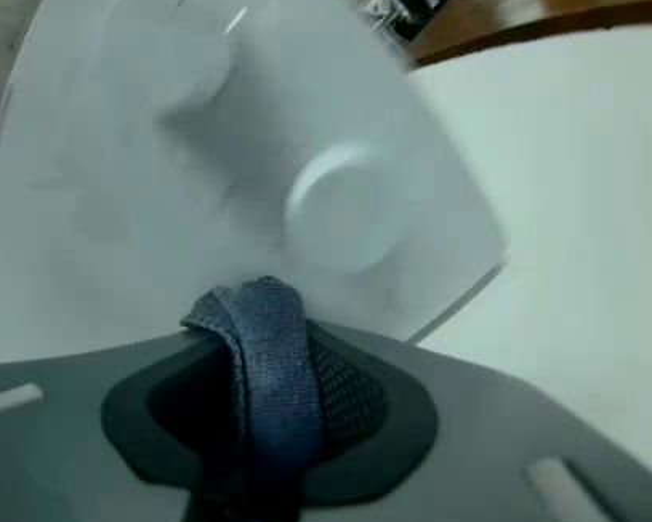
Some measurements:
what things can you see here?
there's a grey gripper body with a dark opening, a blue fabric piece, a pale surface with round shapes, a white area and a bit of brown surface.
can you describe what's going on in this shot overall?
the camera looks down past a grey gripper body with a dark blue fabric piece at its middle. beyond it is a pale grey surface with rounded shapes on it, next to a smooth white area. a bit of brown, wood-like surface shows at the top right.
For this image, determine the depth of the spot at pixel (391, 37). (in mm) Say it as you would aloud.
one thousand seven hundred fifty-nine millimetres
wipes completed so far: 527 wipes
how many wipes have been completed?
527 wipes
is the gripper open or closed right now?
i can't tell for sure, since the fingers aren't clearly visible.
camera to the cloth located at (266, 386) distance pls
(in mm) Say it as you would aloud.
ninety-four millimetres
